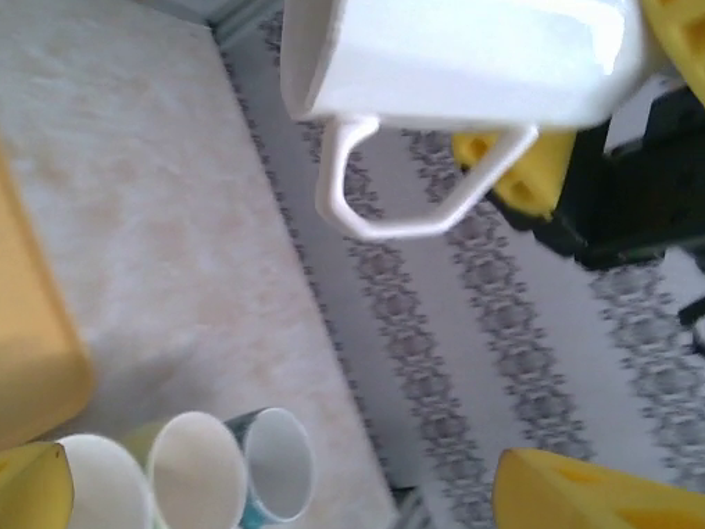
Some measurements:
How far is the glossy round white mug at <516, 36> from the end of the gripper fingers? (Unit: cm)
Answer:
12.5 cm
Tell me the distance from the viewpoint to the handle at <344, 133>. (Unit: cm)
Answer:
16.3 cm
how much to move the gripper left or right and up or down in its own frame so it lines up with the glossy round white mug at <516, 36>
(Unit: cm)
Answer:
right: 6.2 cm / up: 6.5 cm
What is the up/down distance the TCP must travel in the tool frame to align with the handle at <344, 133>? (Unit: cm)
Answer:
up: 3.8 cm
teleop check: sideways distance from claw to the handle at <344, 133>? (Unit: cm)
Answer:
right: 1.8 cm
